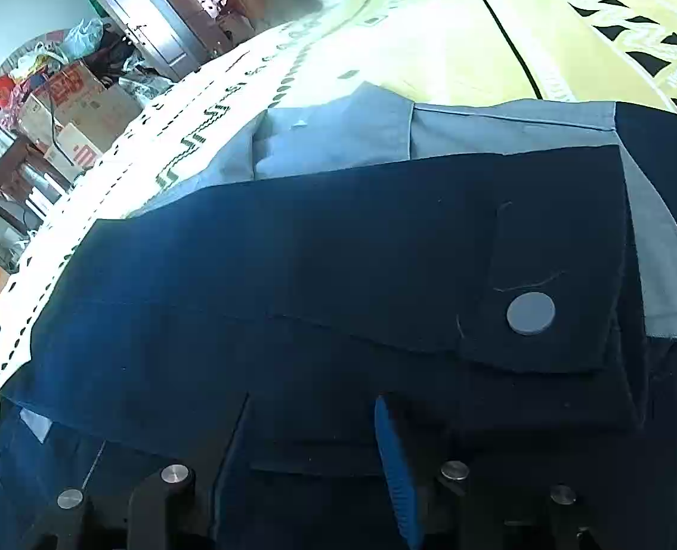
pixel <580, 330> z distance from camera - 10.2 centimetres
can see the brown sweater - no
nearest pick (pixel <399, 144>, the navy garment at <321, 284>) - the navy garment at <321, 284>
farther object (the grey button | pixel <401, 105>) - pixel <401, 105>
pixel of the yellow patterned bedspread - <441, 33>
